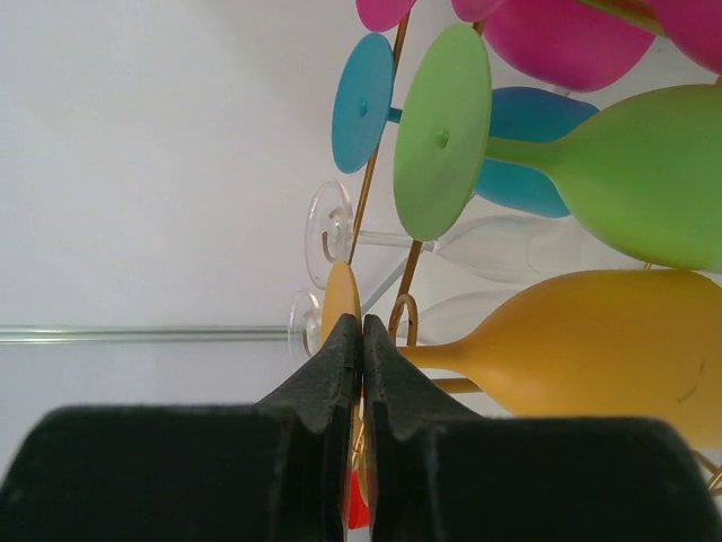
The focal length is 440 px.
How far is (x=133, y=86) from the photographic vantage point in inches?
18.09

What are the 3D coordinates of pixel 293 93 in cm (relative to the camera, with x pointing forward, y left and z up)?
(50.2, 8.1, 20.3)

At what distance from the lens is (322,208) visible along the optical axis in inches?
11.27

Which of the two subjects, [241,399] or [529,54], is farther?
[241,399]

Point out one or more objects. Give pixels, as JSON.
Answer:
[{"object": "hanging orange plastic wine glass", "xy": [598, 350]}]

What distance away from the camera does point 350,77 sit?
25.2 centimetres

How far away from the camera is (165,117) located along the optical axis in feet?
1.646

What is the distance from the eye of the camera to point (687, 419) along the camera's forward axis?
0.525 feet

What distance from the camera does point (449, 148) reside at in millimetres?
147

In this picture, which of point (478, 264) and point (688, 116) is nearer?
point (688, 116)

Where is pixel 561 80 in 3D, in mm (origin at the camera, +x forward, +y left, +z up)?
(265, -119, 115)

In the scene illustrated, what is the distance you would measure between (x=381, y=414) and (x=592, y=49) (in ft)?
0.855

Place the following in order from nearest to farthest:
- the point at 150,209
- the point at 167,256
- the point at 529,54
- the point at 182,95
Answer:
the point at 529,54, the point at 182,95, the point at 150,209, the point at 167,256

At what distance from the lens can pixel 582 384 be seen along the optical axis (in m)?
0.162

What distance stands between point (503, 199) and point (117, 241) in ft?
2.035

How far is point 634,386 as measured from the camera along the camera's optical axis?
0.161m

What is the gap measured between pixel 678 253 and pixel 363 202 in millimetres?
153

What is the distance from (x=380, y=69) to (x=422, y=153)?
80mm
